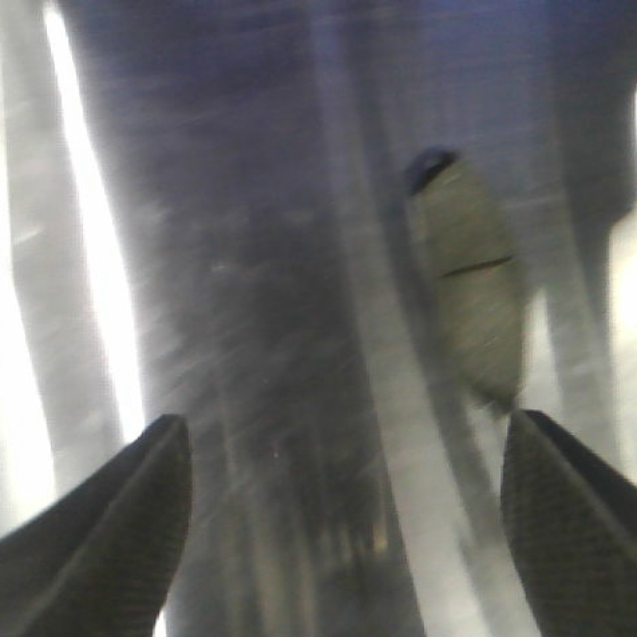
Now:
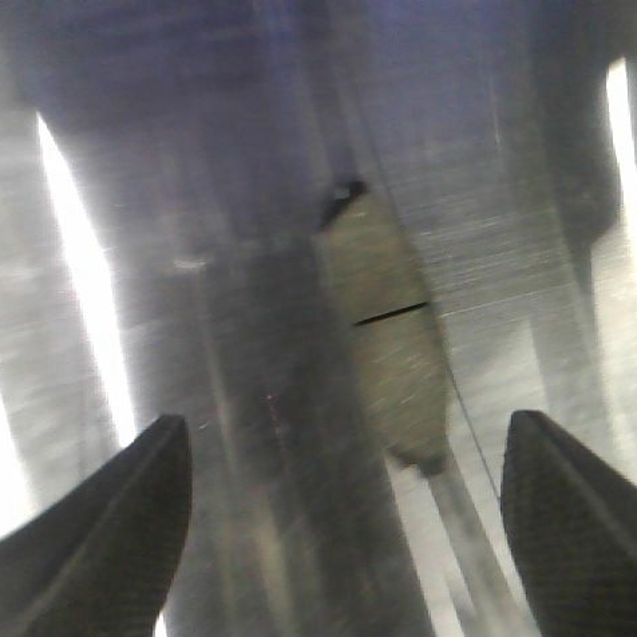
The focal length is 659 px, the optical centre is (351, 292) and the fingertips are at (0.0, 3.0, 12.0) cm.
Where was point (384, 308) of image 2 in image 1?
[472, 261]
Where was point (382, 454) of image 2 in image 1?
[465, 391]
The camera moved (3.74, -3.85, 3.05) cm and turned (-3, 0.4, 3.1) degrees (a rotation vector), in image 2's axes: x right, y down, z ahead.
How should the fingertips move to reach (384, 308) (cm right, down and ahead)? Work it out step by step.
In image 1: (472, 261)
Lens distortion: small
Corrected for the turn = (472, 261) rotated by (3, -0.4, -3.1) degrees = (465, 220)
Shift in y = 220 − 308 = -88 px
Pixels from centre = 220 − 292 = -72 px
Depth = (focal length × move down − pixels from centre × move ahead) / shift = (659 × (-3.85) − (-72) × 3.05) / (-88) = (-2537.15 − (-219.6)) / (-88) = -2317.55 / (-88) = 26.3 cm
Right of the camera = (x − centre x) × depth / focal length = (384 − 351) × 26.3 / 659 = 1.3 cm
Down from the camera = (y − centre y) × depth / focal length = (308 − 292) × 26.3 / 659 = 0.6 cm
From the fingertips = (right, down, depth) − fingertips = (1.3, 0.6, 26.3) − (0.0, 3.0, 12.0) = (1.3, -2.4, 14.3) cm
Between the fingers? no
